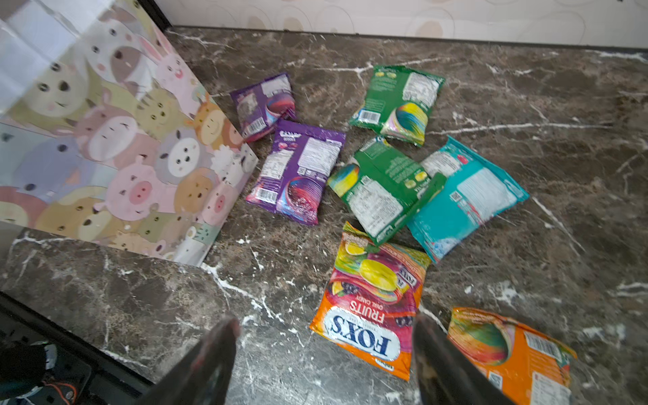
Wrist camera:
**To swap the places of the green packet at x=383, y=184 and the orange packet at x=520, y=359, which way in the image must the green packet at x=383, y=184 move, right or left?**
Right

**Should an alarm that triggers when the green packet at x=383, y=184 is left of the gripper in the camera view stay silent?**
Yes

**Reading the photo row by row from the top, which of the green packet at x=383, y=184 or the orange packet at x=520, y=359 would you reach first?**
The green packet

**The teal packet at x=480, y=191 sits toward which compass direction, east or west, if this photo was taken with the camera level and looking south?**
West

